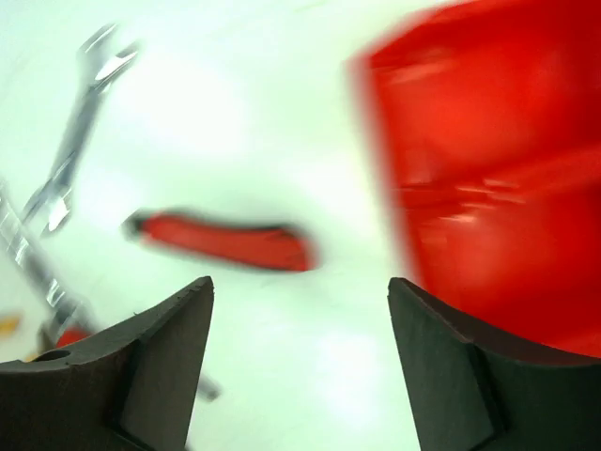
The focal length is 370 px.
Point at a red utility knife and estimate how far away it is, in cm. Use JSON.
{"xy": [276, 248], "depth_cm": 29.2}
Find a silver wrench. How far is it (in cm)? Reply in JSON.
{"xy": [103, 66], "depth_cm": 29.6}
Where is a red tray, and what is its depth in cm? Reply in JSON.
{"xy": [485, 91], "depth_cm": 29.5}
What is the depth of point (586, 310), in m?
0.289
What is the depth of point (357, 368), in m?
0.325
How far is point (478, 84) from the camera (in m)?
0.295
